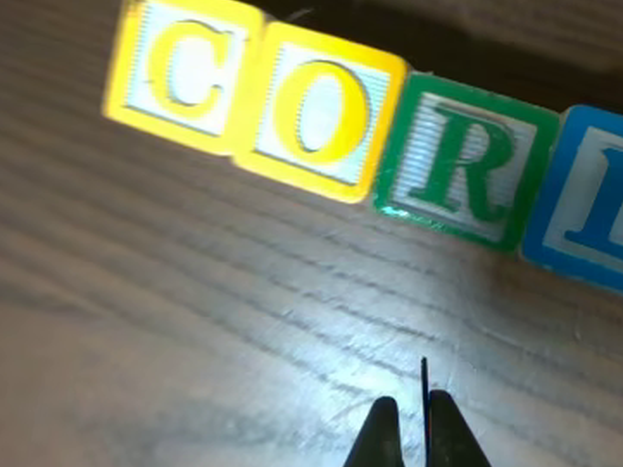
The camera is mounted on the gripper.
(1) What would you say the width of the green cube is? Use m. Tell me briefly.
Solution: About 0.029m, judging by the image.
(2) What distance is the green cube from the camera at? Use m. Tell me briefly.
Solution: The green cube sits about 0.102m away.
